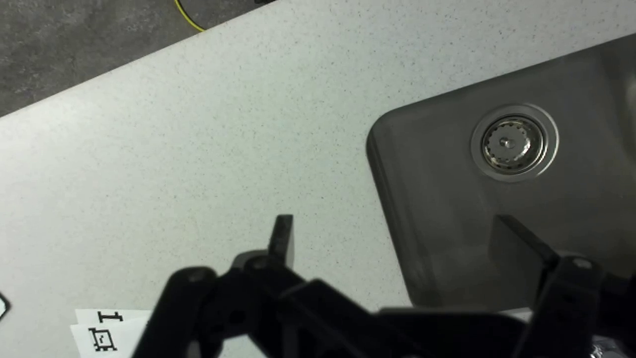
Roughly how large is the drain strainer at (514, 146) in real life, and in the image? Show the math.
Actual size ≈ 11.3 cm
Edge pixels: (514, 104), (514, 181)
Apparent size = 181 − 104 = 77 px
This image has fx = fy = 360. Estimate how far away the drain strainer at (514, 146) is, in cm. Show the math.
Distance = focal length × actual size / apparent size = 360 × 11.3 / 77 = 52.8 cm
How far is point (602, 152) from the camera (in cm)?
50.8
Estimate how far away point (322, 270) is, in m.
0.46
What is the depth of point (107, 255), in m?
0.52
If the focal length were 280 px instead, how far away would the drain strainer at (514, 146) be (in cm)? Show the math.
Distance = focal length × actual size / apparent size = 280 × 11.3 / 77 = 41.1 cm
